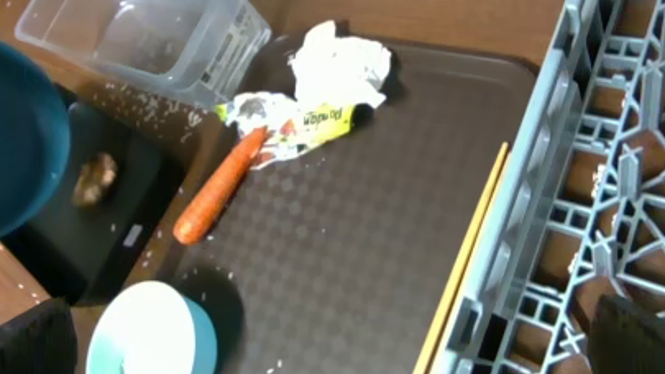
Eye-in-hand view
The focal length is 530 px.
- What is the depth value of the spot at pixel [209, 136]?
- about 56.3 centimetres
- Say the depth of the spot at pixel [294, 153].
- about 49.9 centimetres
- How distant is the spot at pixel [654, 297] from the spot at pixel [199, 264]?
- about 37.2 centimetres
- From where this photo was taken, how far away is the spot at pixel [260, 301]?
- about 46.9 centimetres
- camera to the spot at pixel [654, 297] distance pls
- about 33.0 centimetres
- Is it the case that the spot at pixel [275, 232] is closer to the camera than the spot at pixel [522, 223]? Reply YES or NO.
- NO
